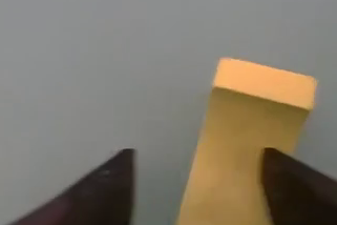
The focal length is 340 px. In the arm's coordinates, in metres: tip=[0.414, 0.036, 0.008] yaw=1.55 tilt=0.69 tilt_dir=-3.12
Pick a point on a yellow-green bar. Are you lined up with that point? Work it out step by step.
Yellow-green bar: at (241, 180)
Going straight down, the gripper lands at: (197, 169)
Error right in the image ≈ 0.013 m
Error up in the image ≈ -0.005 m
Image right, in the arm's axes = (cos(yaw), sin(yaw)) = (cos(1.55), sin(1.55)) = (0.021, 1.000)
Image up, in the arm's axes = (-sin(yaw), cos(yaw)) = (-1.000, 0.021)
Move = error right × image right + error up × image up = 0.013 × (0.021, 1.000) + (-0.005) × (-1.000, 0.021) = (0.005, 0.013) m
Target = tip + move = (0.414, 0.036) + (0.005, 0.013) = (0.419, 0.049) m
Distance to move = √(0.005² + 0.013²) = 0.014 m
Lined up (within 0.02 m)? 0.014 < 0.02, so yes
